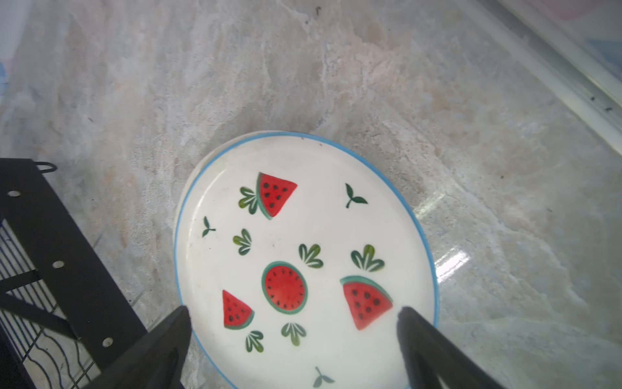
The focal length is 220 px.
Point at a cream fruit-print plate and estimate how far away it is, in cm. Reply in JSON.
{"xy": [303, 257], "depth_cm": 17.0}
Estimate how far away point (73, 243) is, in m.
0.254
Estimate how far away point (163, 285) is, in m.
0.264
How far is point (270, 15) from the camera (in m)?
0.187
